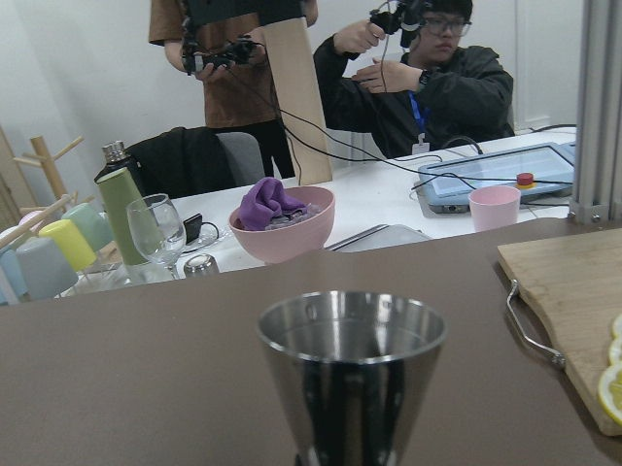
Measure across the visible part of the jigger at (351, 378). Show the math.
Real size: about 4.6 cm
Opposite edges: (273, 378), (429, 378)
Size in the image = 429 - 273 = 156 px
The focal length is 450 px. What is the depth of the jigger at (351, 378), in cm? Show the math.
Depth = focal length * real size / size in the image = 450 * 4.6 / 156 = 13.3 cm
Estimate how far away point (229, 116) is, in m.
1.523
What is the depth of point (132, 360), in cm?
48.0
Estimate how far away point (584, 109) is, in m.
0.478
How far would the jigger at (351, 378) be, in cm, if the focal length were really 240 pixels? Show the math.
Depth = focal length * real size / size in the image = 240 * 4.6 / 156 = 7.1 cm
